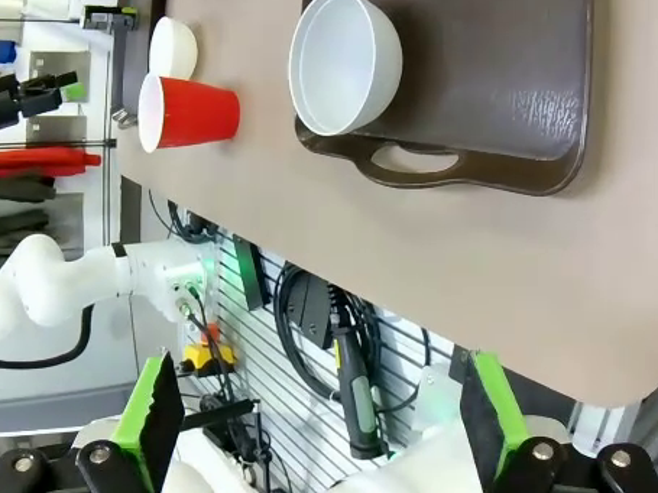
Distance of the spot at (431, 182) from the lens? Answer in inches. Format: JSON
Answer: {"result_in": 13.4}
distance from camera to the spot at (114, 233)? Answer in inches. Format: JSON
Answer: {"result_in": 158.7}
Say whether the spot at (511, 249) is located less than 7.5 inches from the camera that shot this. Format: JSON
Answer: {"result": false}
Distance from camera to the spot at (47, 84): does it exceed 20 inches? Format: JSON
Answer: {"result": true}
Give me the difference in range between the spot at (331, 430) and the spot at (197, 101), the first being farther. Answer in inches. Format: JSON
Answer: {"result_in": 8.1}
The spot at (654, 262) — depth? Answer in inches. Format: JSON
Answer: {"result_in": 9.9}
